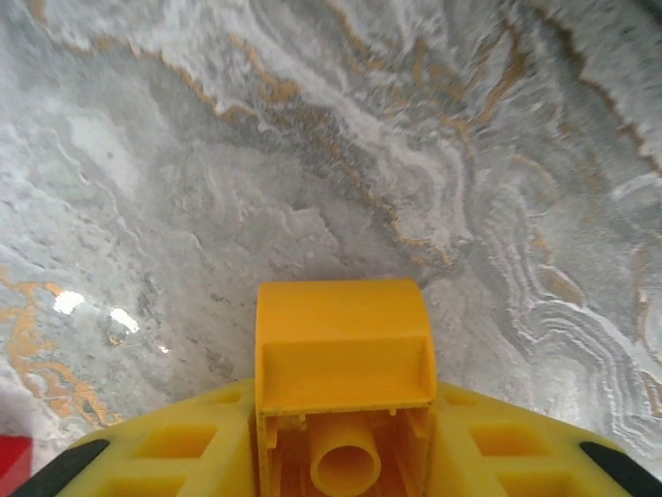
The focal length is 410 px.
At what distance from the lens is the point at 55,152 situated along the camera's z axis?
0.254ft

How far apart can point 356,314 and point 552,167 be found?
0.189ft

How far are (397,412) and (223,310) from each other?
0.141 feet

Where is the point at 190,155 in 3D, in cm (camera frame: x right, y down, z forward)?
(-2.9, -1.9, 8.1)

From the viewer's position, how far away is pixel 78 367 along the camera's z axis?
0.289ft

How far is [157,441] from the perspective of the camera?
6.8cm

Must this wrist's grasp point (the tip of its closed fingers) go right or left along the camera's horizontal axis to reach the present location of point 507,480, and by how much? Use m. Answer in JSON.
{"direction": "right", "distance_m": 0.023}

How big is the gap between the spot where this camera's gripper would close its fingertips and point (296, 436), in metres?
0.015

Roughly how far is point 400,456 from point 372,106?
7.3 cm

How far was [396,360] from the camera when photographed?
0.073 metres

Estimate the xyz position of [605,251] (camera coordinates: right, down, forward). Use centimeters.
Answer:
(6.7, 0.0, 9.9)

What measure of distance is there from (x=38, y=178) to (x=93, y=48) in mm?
27

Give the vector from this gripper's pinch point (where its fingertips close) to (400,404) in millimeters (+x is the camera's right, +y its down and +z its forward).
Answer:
(10, -8, -22)

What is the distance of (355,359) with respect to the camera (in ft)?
0.237

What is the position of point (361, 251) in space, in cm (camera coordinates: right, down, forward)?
(0.6, 0.0, 9.1)

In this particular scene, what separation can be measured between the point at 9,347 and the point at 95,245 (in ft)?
0.096

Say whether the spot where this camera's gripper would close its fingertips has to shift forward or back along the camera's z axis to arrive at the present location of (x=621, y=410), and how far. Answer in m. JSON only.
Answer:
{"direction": "forward", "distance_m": 0.019}

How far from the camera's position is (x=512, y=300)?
0.325 ft

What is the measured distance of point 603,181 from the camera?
0.311ft

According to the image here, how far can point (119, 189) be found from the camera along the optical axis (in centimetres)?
8.1

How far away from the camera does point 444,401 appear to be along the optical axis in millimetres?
78

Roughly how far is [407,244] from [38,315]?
80 millimetres
